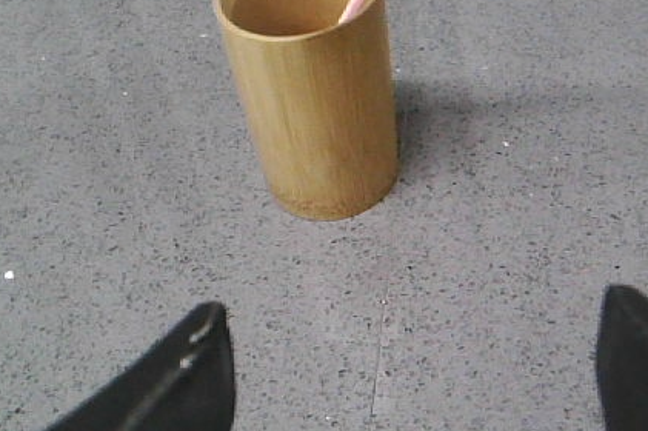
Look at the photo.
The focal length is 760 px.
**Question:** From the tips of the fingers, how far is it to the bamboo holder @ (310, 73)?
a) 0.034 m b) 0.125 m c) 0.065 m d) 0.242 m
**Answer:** d)

